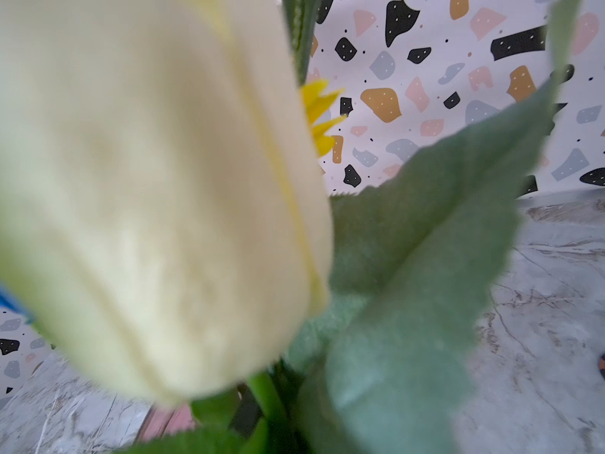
Distance of the spot at pixel (418, 42) from the lens?
31.7 centimetres

How much more remote from the camera is the spot at pixel (14, 320) than the spot at pixel (529, 199)?
24.9 centimetres

Estimate depth: the spot at pixel (539, 233).
33.2 centimetres

For this photo, is the spot at pixel (576, 155) or the spot at pixel (556, 266) closer to the camera?
the spot at pixel (556, 266)

How far back from the lens is the spot at pixel (101, 405)?
43.1 centimetres

Straight-line distance, the spot at pixel (418, 42) to the spot at pixel (539, 233)?
28.0 centimetres

If I drew a straight line from the spot at pixel (556, 266) to the spot at pixel (14, 320), how long would it be?
107.2 centimetres

